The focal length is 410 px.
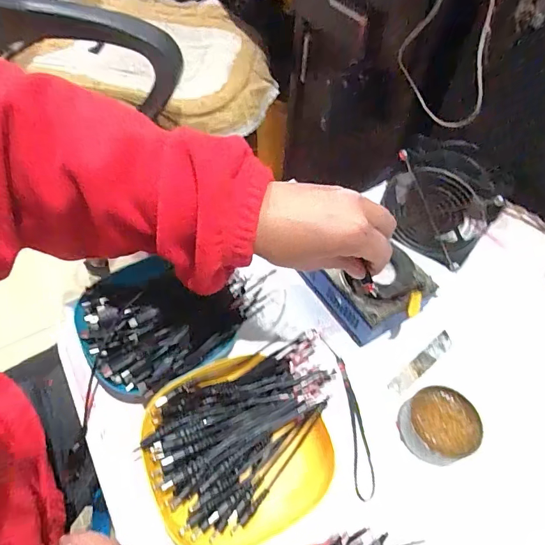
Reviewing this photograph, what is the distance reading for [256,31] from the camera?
998mm

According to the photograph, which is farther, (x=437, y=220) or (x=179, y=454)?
(x=437, y=220)

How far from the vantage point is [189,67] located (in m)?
0.834

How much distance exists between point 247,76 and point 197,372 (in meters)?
0.626

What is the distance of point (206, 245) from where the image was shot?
0.873ft

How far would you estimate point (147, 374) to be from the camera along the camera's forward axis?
360 mm

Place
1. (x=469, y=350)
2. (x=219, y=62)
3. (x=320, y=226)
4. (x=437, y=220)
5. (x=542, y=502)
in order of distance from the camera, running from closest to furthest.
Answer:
1. (x=320, y=226)
2. (x=542, y=502)
3. (x=469, y=350)
4. (x=437, y=220)
5. (x=219, y=62)

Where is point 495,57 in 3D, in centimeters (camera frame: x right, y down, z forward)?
(27.6, -26.6, 51.0)

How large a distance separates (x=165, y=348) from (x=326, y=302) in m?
0.169

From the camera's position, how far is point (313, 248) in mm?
287

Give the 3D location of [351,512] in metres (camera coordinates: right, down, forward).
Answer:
(0.063, 0.191, 0.329)

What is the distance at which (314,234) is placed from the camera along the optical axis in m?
0.278

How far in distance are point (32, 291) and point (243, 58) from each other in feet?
1.936

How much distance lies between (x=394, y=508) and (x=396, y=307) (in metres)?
0.172

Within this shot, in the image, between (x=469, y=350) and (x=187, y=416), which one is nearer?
(x=187, y=416)

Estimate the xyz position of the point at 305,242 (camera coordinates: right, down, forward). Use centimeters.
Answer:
(2.3, -2.0, 28.4)

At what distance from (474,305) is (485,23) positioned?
1.111 ft

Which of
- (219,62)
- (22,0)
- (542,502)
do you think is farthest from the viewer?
(219,62)

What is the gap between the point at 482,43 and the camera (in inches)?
20.00

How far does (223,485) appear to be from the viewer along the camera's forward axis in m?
0.313

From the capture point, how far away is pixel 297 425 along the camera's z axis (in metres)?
0.341

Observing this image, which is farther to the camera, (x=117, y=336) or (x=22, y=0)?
(x=22, y=0)

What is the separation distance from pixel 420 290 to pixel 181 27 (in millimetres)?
814
